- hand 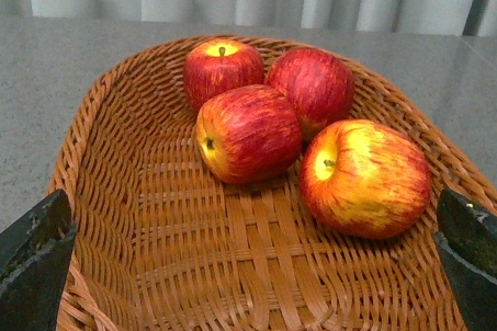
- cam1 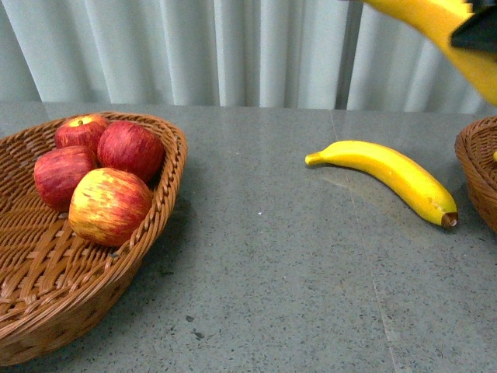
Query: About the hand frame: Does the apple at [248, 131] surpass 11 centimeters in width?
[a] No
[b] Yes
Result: [a] No
